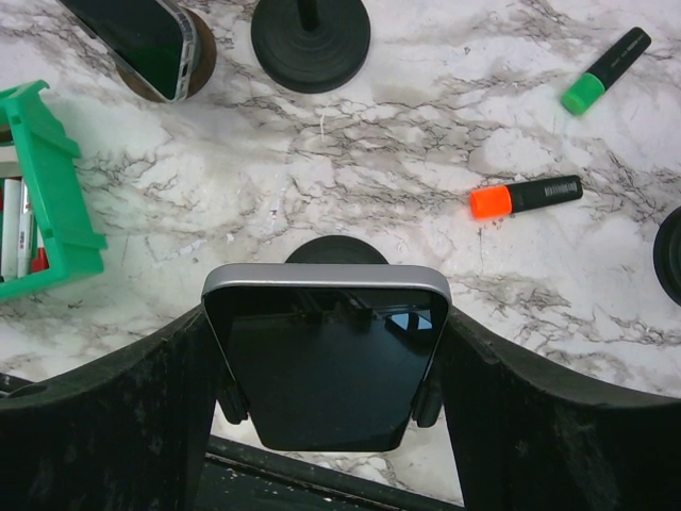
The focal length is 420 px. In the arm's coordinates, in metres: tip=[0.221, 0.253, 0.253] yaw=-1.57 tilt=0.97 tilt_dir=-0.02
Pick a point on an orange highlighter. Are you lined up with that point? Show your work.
Orange highlighter: pixel (516, 197)
Spot straight below the gripper: (327, 313)
Gap right in the picture ≈ 0.168 m
Gap up in the picture ≈ 0.096 m
Picture right, in the arm's axes = (cos(yaw), sin(yaw)) = (cos(-1.57), sin(-1.57)) = (0.001, -1.000)
Picture up, in the arm's axes = (-sin(yaw), cos(yaw)) = (1.000, 0.001)
Move = gap right · picture right + gap up · picture up = 0.168 · (0.001, -1.000) + 0.096 · (1.000, 0.001) = (0.096, -0.168) m
Goal = tip + move = (0.221, 0.253) + (0.096, -0.168) = (0.317, 0.085) m
Distance to move = √(0.096² + (-0.168)²) = 0.193 m
Lined up (within 0.02 m)? 0.193 ≥ 0.02, so no
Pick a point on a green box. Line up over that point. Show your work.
Green box: pixel (46, 151)
Spot straight below the gripper: (327, 313)
Gap right in the picture ≈ -0.232 m
Gap up in the picture ≈ 0.128 m
Picture right, in the arm's axes = (cos(yaw), sin(yaw)) = (cos(-1.57), sin(-1.57)) = (0.001, -1.000)
Picture up, in the arm's axes = (-sin(yaw), cos(yaw)) = (1.000, 0.001)
Move = gap right · picture right + gap up · picture up = -0.232 · (0.001, -1.000) + 0.128 · (1.000, 0.001) = (0.128, 0.232) m
Goal = tip + move = (0.221, 0.253) + (0.128, 0.232) = (0.349, 0.485) m
Distance to move = √(0.128² + 0.232²) = 0.265 m
Already lined up (within 0.02 m)? 0.265 ≥ 0.02, so no
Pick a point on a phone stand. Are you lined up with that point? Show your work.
Phone stand: pixel (311, 43)
Spot straight below the gripper: (327, 313)
Gap right in the picture ≈ -0.018 m
Gap up in the picture ≈ 0.239 m
Picture right, in the arm's axes = (cos(yaw), sin(yaw)) = (cos(-1.57), sin(-1.57)) = (0.001, -1.000)
Picture up, in the arm's axes = (-sin(yaw), cos(yaw)) = (1.000, 0.001)
Move = gap right · picture right + gap up · picture up = -0.018 · (0.001, -1.000) + 0.239 · (1.000, 0.001) = (0.239, 0.018) m
Goal = tip + move = (0.221, 0.253) + (0.239, 0.018) = (0.460, 0.271) m
Distance to move = √(0.239² + 0.018²) = 0.240 m
Lined up (within 0.02 m)? 0.240 ≥ 0.02, so no
